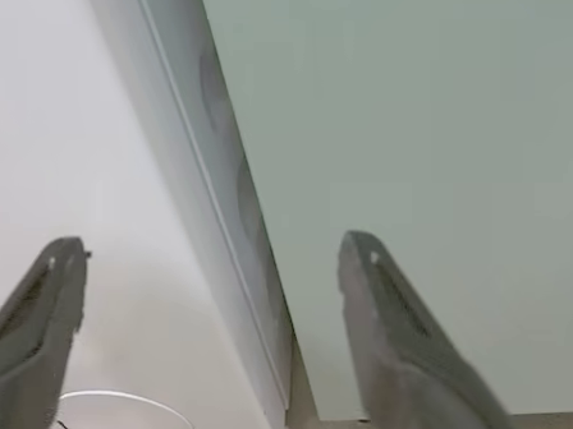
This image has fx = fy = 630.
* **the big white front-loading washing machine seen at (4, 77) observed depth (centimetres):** 23.5
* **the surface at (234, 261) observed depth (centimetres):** 33.6
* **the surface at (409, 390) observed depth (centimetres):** 7.4
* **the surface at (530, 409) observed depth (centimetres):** 43.1
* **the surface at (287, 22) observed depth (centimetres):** 22.2
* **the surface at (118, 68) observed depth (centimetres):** 23.4
